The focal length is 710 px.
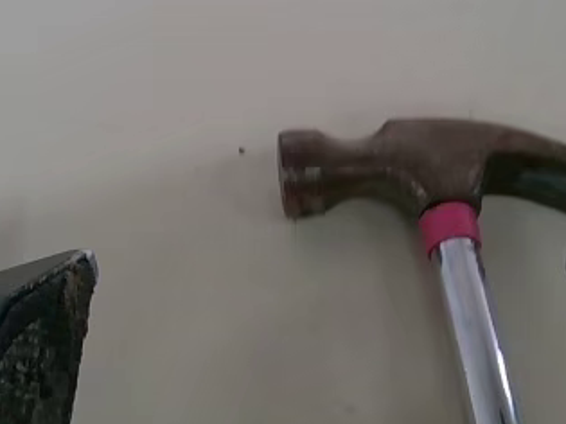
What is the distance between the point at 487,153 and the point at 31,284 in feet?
0.34

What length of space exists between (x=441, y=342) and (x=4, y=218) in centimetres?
9.9

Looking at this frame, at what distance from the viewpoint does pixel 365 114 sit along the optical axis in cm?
17.7

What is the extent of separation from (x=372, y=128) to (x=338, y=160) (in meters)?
0.03

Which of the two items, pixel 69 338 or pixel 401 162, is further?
pixel 401 162

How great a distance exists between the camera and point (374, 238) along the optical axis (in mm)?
153

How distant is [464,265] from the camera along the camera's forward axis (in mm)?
142

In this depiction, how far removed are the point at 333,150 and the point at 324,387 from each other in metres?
0.05

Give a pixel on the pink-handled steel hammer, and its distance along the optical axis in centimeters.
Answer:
(475, 358), 13.3 centimeters

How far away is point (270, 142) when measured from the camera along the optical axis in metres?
0.17

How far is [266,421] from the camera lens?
127 mm

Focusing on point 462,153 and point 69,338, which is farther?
point 462,153

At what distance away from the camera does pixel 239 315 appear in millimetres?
142

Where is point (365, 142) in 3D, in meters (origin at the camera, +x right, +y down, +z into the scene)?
(0.018, -0.015, 0.153)

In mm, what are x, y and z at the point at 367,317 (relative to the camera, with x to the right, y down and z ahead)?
(17, 21, 141)

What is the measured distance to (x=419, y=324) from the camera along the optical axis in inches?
5.51

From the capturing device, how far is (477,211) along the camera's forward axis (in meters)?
0.15
